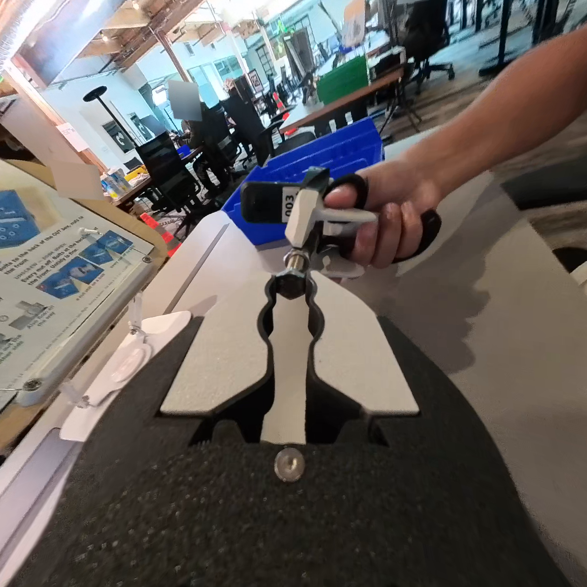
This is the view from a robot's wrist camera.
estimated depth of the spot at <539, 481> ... 15.3 centimetres
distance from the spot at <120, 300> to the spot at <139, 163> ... 593.3 centimetres
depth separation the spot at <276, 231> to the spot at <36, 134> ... 387.9 centimetres
